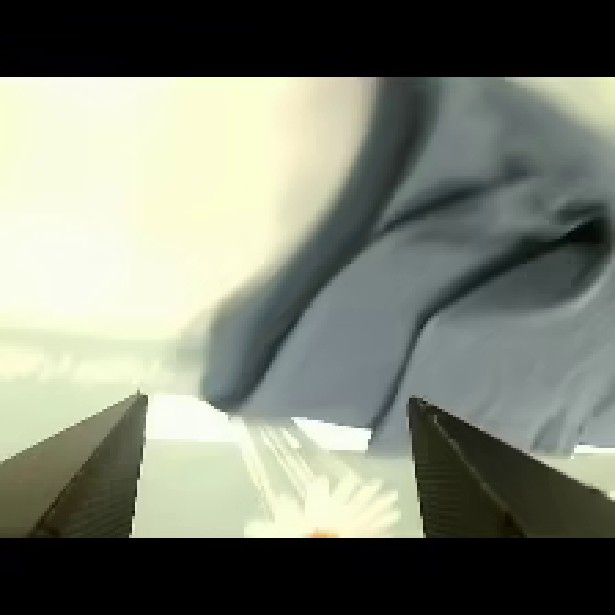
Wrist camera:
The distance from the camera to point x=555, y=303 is 34.4 centimetres.
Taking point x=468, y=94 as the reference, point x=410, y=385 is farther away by 10.0 centimetres.
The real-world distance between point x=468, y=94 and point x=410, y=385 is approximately 15.1 centimetres.
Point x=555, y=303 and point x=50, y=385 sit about 25.1 centimetres from each other.
